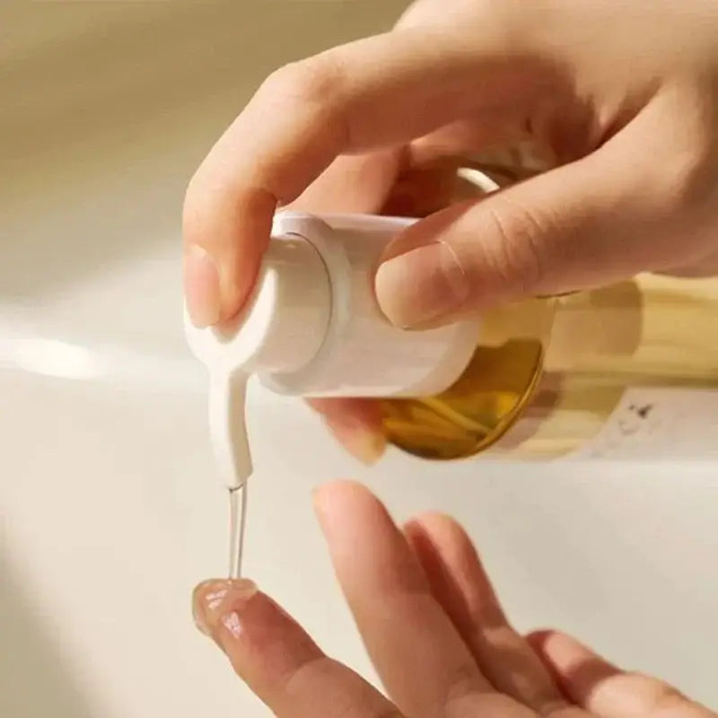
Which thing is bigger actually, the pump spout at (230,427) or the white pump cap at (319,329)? The white pump cap.
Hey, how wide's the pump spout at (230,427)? 0.3 inches.
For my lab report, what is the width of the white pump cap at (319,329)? 1.5 inches.
